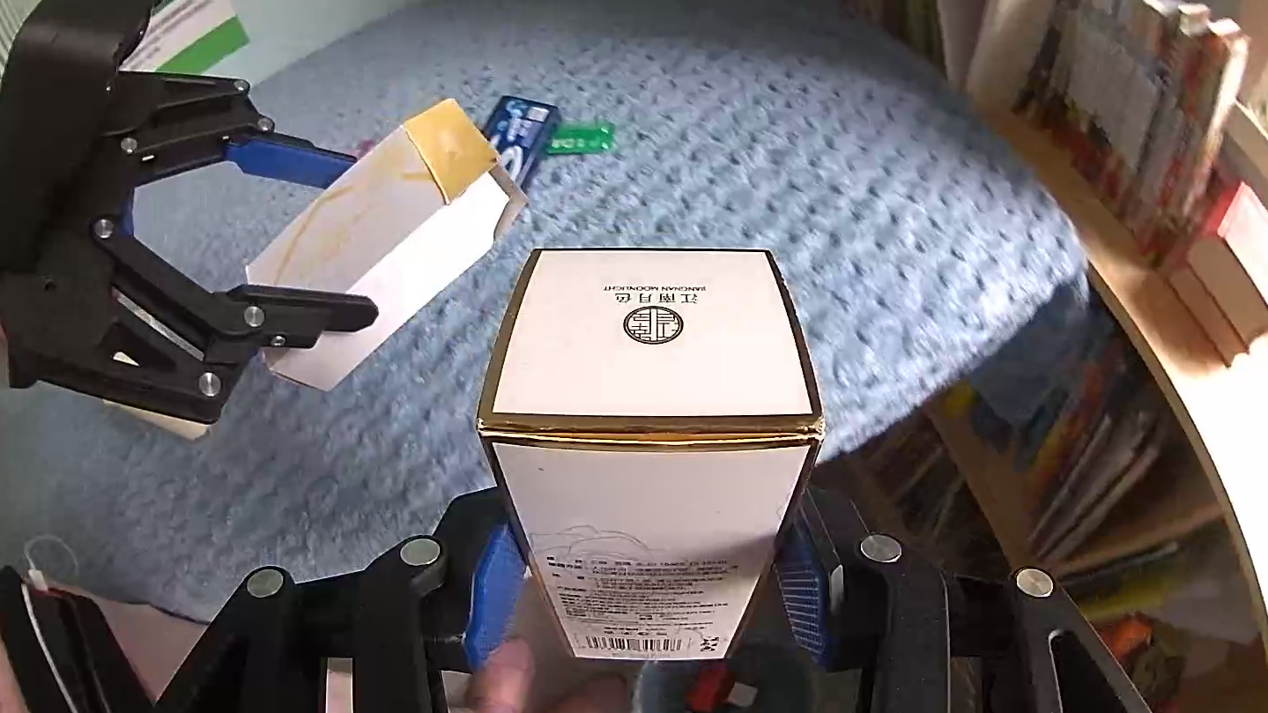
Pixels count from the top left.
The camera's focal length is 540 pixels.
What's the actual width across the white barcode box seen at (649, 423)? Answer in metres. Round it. Best guess: 0.05 metres.
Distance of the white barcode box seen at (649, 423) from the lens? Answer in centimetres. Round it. The depth is 7 centimetres.
